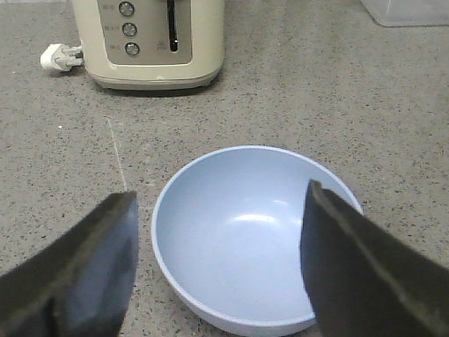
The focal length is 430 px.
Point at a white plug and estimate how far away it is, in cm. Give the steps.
Position in the image: (60, 57)
Opposite edges: (62, 44), (62, 70)
Size in pixels = 70 − 44 = 26 px
Real size ≈ 3.0 cm
Depth = focal length × real size ÷ size in pixels = 430 × 3.0 ÷ 26 = 49.6 cm
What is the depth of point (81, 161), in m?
0.390
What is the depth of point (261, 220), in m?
0.327
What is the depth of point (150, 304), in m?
0.289
